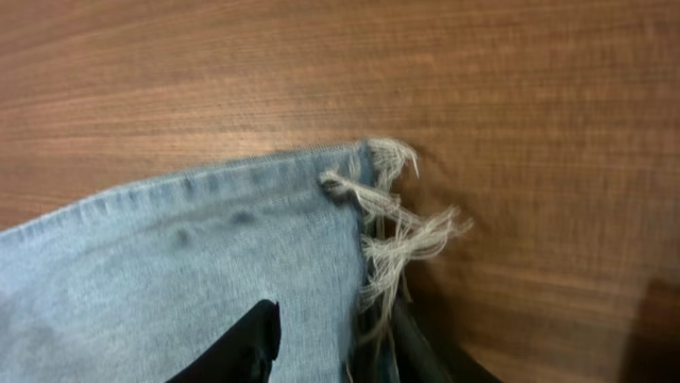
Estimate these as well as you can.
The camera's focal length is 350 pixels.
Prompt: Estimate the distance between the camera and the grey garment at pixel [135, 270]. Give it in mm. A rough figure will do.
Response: About 177 mm.

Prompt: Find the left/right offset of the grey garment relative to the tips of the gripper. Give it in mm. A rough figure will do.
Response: Left 105 mm.

